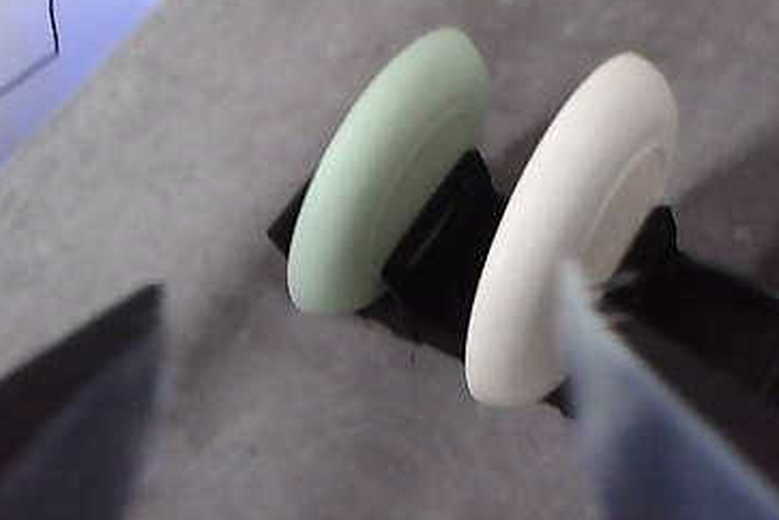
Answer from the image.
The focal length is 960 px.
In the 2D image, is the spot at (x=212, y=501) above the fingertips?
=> No.
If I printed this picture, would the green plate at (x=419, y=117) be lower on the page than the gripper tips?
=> No.
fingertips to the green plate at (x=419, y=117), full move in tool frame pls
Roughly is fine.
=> Move 3 centimeters to the right, 12 centimeters down and 39 centimeters forward.
